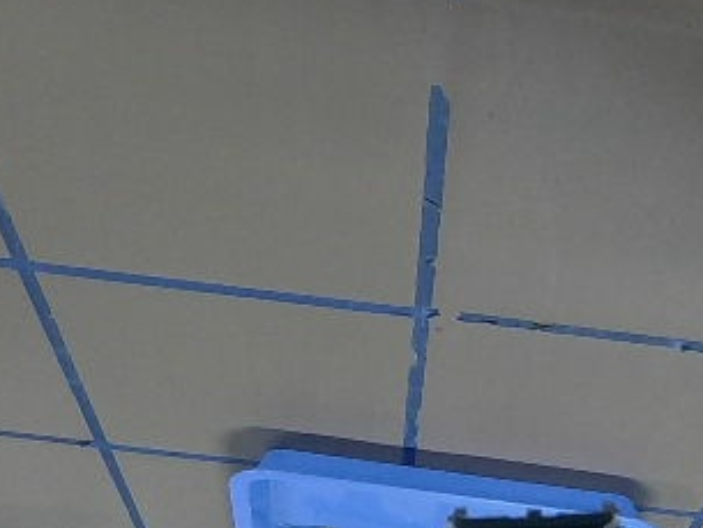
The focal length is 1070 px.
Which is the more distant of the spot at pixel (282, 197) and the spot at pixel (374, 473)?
The spot at pixel (374, 473).
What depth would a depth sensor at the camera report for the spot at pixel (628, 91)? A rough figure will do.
Around 0.47 meters.
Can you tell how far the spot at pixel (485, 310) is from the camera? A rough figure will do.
Around 0.63 meters.
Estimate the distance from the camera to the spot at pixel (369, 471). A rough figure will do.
Around 0.80 meters.
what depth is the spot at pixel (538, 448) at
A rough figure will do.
Around 0.76 meters.
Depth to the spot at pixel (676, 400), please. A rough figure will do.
Around 0.68 meters.
